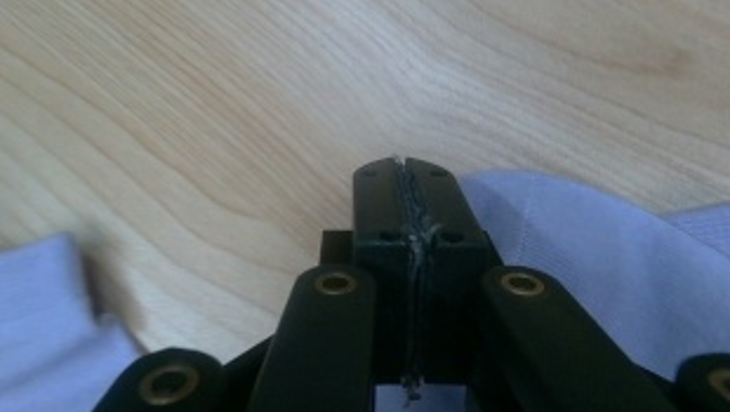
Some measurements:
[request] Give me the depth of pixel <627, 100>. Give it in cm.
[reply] Its depth is about 13 cm.
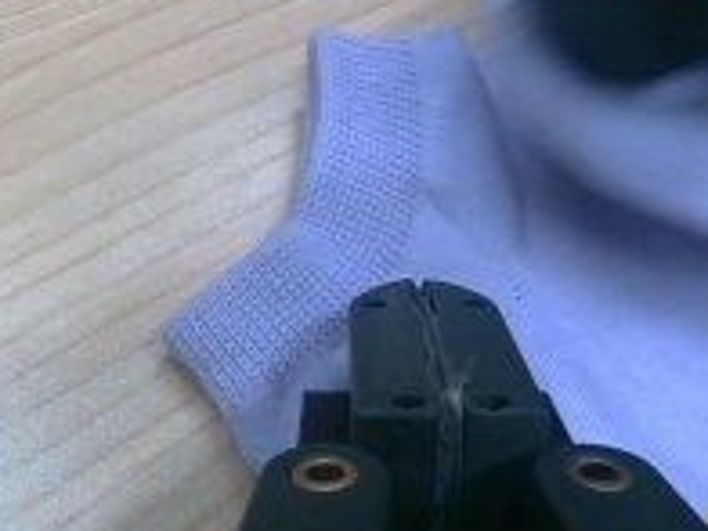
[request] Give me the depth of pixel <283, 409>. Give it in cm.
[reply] Its depth is about 10 cm.
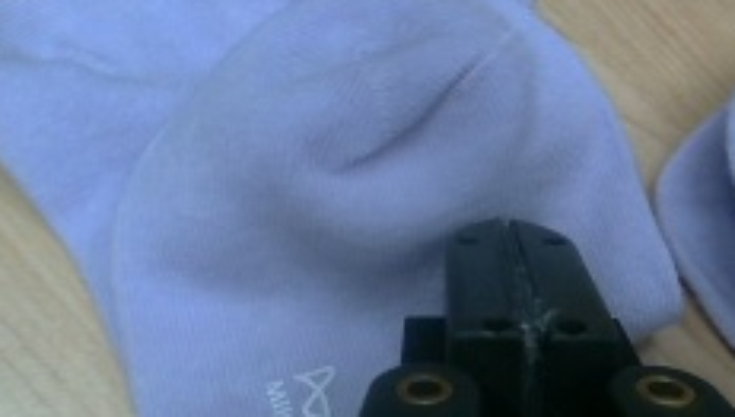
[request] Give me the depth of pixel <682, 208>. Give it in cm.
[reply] Its depth is about 11 cm.
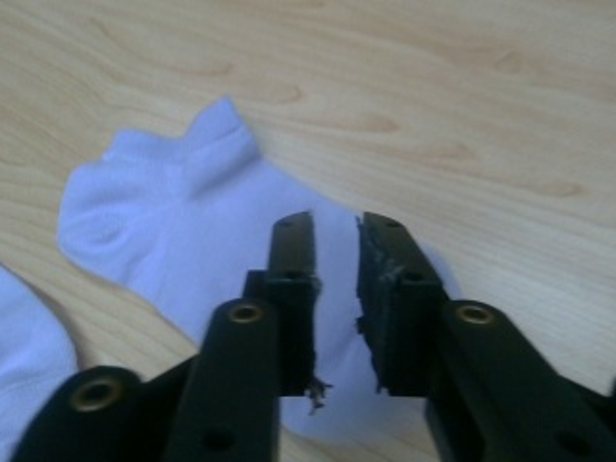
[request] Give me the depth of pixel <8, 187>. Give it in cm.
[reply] Its depth is about 20 cm.
